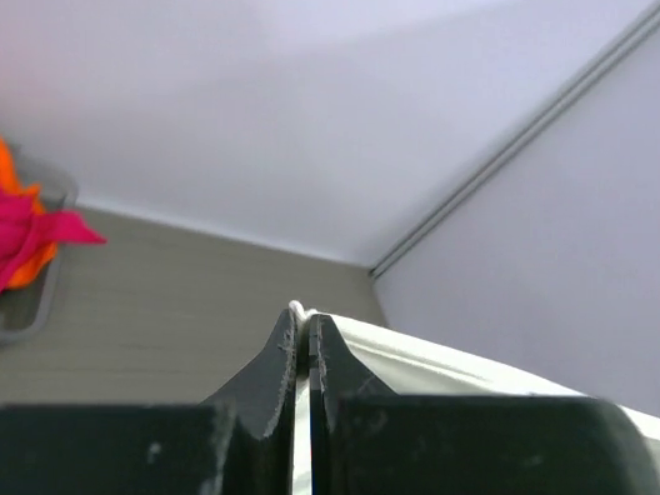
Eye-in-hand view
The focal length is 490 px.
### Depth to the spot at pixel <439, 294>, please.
1163 millimetres

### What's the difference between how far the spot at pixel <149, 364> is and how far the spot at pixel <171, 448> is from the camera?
699 millimetres

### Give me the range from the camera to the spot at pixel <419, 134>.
984 millimetres

